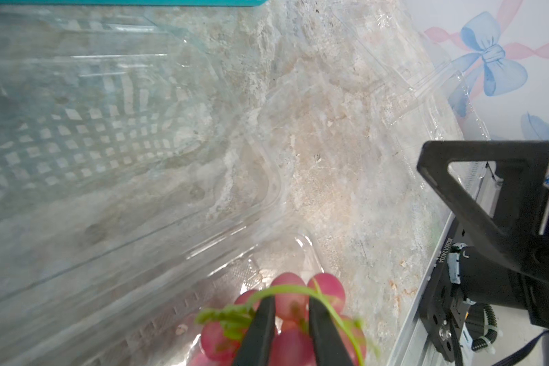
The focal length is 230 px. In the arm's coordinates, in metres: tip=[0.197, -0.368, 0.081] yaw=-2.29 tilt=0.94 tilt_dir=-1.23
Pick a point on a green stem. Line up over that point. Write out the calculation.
Green stem: at (288, 288)
Spot straight below the gripper: (293, 302)
Error right in the picture ≈ -0.002 m
Error up in the picture ≈ 0.005 m
Picture right, in the arm's axes = (cos(yaw), sin(yaw)) = (cos(-2.29), sin(-2.29)) = (-0.659, -0.752)
Picture up, in the arm's axes = (-sin(yaw), cos(yaw)) = (0.752, -0.659)
Move = error right × picture right + error up × picture up = -0.002 × (-0.659, -0.752) + 0.005 × (0.752, -0.659) = (0.005, -0.002) m
Target = tip + move = (0.197, -0.368) + (0.005, -0.002) = (0.202, -0.370) m
Length of the move = √(0.005² + (-0.002)²) = 0.005 m
Already lined up (within 0.02 m)? 0.005 < 0.02, so yes
